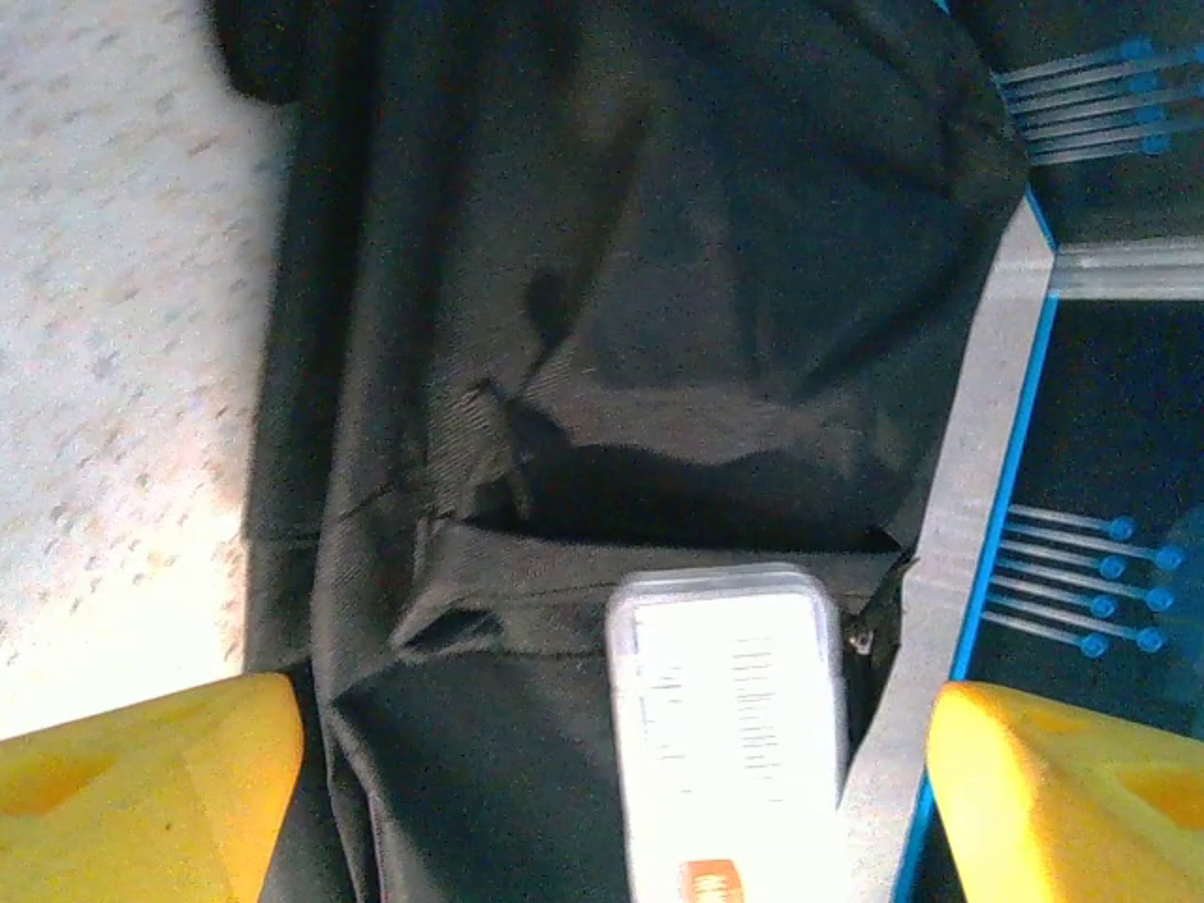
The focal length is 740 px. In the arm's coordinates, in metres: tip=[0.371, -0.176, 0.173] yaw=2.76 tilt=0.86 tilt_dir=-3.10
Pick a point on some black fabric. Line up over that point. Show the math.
Black fabric: at (633, 268)
Going straight down, the gripper lands at: (201, 511)
Gap right in the picture: about 0.074 m
Gap up in the picture: about 0.065 m
Picture right, in the arm's axes = (cos(yaw), sin(yaw)) = (cos(2.76), sin(2.76)) = (-0.928, 0.372)
Picture up, in the arm's axes = (-sin(yaw), cos(yaw)) = (-0.372, -0.928)
Move = gap right * picture right + gap up * picture up = 0.074 * (-0.928, 0.372) + 0.065 * (-0.372, -0.928) = (-0.093, -0.033) m
New position = tip + move = (0.371, -0.176) + (-0.093, -0.033) = (0.278, -0.209) m
Distance to move = sqrt((-0.093)^2 + (-0.033)^2) = 0.099 m
Already lined up (within 0.02 m)? 0.099 >= 0.02, so no
